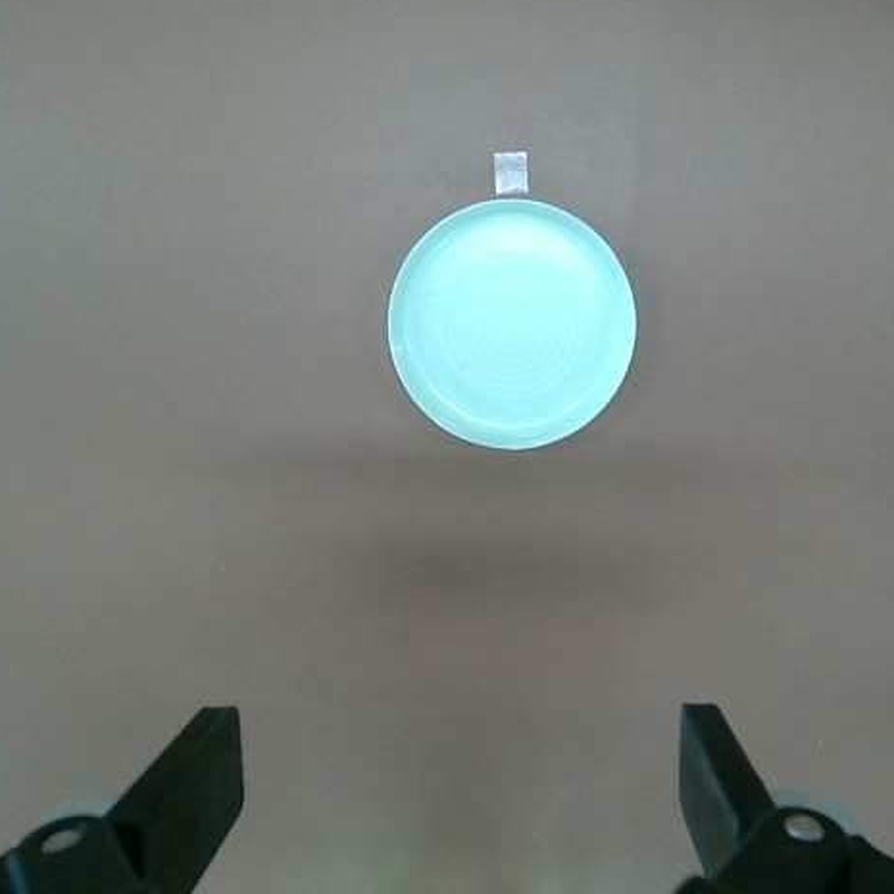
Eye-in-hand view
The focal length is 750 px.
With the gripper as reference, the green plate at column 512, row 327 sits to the right.
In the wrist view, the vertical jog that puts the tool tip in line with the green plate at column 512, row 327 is 11 cm up.
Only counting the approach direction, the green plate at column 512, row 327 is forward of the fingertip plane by 42 cm.
